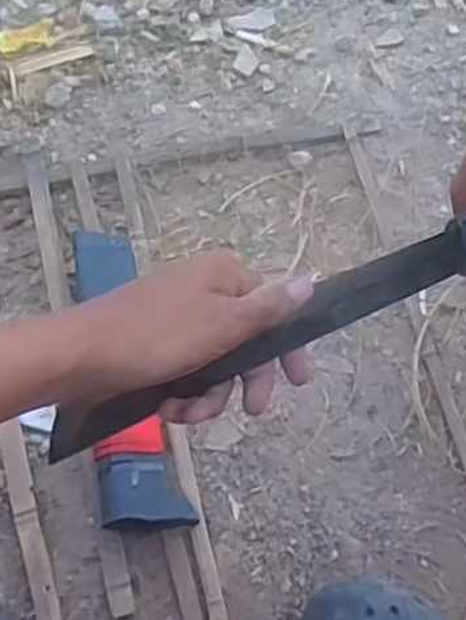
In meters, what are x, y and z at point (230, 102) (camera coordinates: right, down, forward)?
(-0.002, -0.246, 0.915)

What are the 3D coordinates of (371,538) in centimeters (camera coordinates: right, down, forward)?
(12.3, 20.3, 67.5)

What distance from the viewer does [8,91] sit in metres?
0.892

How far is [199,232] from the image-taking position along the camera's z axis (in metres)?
0.824

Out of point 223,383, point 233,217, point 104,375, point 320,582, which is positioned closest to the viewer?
point 104,375

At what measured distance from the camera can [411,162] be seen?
858 mm

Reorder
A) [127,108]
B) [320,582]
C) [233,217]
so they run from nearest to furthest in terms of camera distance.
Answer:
[320,582] → [233,217] → [127,108]

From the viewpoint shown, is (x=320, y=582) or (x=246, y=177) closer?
(x=320, y=582)

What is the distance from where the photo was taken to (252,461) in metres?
0.711

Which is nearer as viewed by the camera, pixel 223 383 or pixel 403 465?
pixel 223 383

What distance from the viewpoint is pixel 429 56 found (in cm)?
94.4

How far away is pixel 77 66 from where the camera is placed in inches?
36.22

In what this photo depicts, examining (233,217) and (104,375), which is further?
(233,217)

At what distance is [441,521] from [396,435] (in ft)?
0.285

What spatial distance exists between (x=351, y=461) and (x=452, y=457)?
3.73 inches

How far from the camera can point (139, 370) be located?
1.179 feet

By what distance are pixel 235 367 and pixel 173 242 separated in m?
0.391

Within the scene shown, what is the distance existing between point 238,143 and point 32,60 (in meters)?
0.262

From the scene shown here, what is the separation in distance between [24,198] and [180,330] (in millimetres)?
521

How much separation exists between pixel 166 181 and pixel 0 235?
0.185 meters

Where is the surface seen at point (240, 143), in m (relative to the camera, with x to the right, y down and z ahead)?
(0.009, -0.185, 0.857)

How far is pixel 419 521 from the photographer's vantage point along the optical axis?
2.257 feet

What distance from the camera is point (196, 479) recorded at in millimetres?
697
